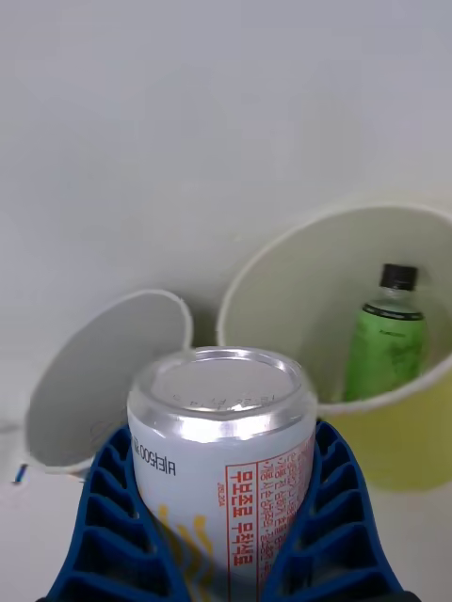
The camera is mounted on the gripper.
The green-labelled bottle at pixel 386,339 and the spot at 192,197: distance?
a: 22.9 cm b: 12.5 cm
a: 22.9 cm

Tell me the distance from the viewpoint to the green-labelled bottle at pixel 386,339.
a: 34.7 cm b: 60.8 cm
a: 34.7 cm

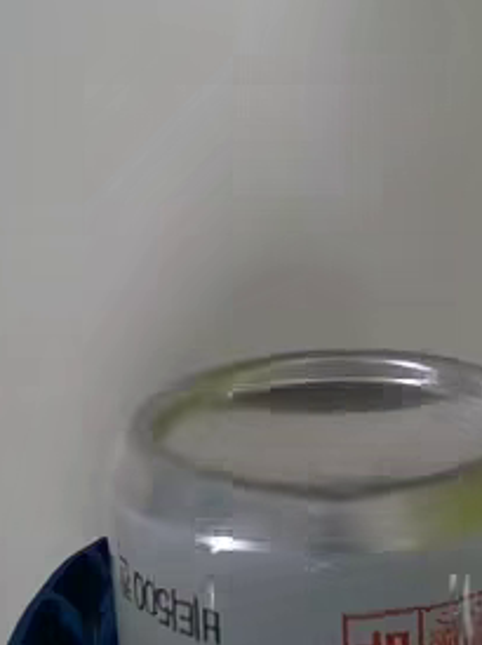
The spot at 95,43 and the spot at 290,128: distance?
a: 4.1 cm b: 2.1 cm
a: 4.1 cm

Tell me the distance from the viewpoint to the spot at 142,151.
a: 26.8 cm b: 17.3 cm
b: 17.3 cm

